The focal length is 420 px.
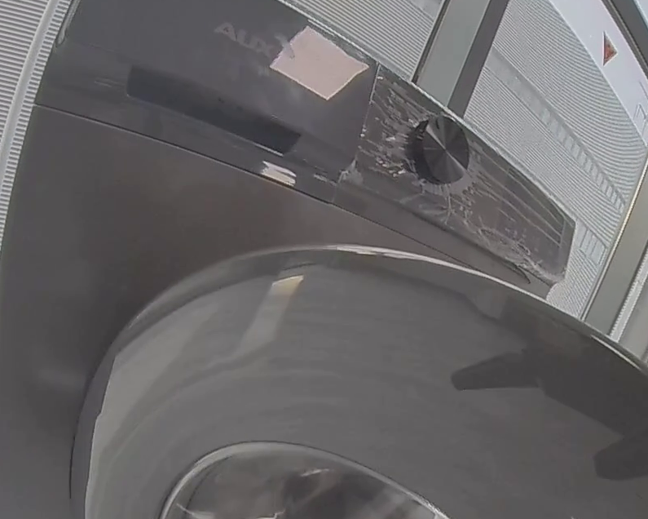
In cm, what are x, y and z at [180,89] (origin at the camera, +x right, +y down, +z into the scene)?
(-8.9, -10.9, 26.2)

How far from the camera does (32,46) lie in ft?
2.309

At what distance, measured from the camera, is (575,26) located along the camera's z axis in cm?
131.1

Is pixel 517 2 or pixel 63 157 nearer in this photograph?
pixel 63 157

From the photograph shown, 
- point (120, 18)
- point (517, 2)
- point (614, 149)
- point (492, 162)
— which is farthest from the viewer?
point (614, 149)

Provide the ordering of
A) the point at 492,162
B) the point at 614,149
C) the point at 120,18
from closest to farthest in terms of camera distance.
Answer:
the point at 120,18
the point at 492,162
the point at 614,149

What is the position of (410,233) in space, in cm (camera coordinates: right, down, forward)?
(7.6, -2.4, 38.0)

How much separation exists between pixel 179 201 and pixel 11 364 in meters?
0.160

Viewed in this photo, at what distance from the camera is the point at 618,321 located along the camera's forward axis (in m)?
1.906

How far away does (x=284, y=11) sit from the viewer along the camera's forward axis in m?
0.289

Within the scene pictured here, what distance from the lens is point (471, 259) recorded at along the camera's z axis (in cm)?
42.5

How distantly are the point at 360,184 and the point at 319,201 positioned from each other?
0.117ft

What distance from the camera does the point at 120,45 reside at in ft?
0.766

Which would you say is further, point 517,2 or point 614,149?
point 614,149

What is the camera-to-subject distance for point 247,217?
30.8 centimetres

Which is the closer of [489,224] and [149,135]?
[149,135]

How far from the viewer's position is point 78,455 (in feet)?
0.869

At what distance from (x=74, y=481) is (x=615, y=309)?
2302 millimetres

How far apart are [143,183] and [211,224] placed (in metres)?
0.054

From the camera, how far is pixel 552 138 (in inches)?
54.66

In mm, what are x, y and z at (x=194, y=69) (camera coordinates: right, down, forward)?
(-80, -120, 258)

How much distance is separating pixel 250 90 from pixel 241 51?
1.04 inches

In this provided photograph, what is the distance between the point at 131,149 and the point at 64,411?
190 millimetres
